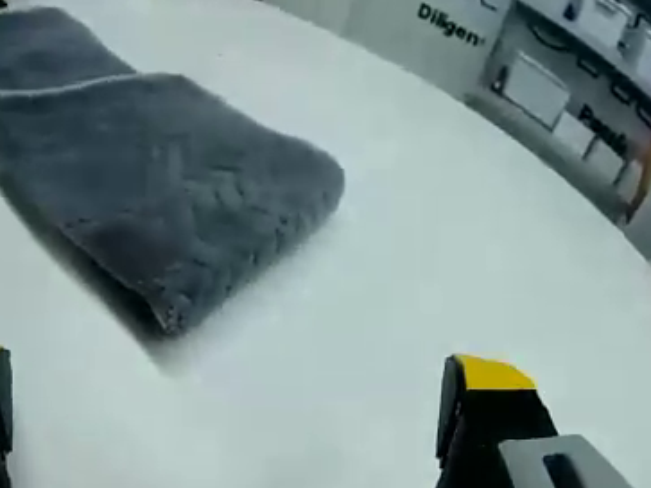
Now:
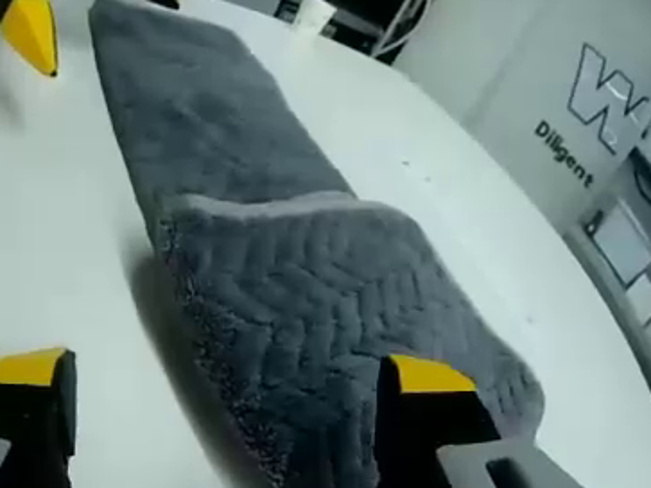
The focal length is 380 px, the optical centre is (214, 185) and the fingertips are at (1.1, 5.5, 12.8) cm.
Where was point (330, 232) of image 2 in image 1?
[109, 97]
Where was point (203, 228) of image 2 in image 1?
[2, 105]
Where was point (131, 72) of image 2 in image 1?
out of view
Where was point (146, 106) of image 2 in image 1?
out of view
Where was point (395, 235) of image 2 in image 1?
[166, 89]
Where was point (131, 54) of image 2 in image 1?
out of view
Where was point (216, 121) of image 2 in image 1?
[37, 66]
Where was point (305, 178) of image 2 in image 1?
[102, 77]
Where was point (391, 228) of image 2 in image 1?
[162, 85]
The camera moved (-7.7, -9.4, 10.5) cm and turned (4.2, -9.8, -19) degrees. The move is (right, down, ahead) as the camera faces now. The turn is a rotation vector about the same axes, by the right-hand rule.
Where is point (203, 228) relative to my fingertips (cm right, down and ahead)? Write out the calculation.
Match in image 1: (2, 105)
Lens distortion: too large to triangulate
Estimated depth: about 15.1 cm
Right of the camera = (x - centre x) * depth / focal length = (203 - 214) * 15.1 / 380 = -0.4 cm
Down from the camera = (y - centre y) * depth / focal length = (228 - 185) * 15.1 / 380 = 1.7 cm
Offset = (right, down, depth) - fingertips = (-0.4, 1.7, 15.1) - (1.1, 5.5, 12.8) = (-1.5, -3.8, 2.3) cm
Between the fingers? no
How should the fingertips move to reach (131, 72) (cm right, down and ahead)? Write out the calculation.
Match in image 1: out of view, so can't triangulate
Estimated depth: about 28.6 cm
Right of the camera: about -6.6 cm
Down from the camera: about -8.9 cm
Offset = (right, down, depth) - fingertips = (-6.6, -8.9, 28.6) - (1.1, 5.5, 12.8) = (-7.7, -14.4, 15.8) cm
Between the fingers? no
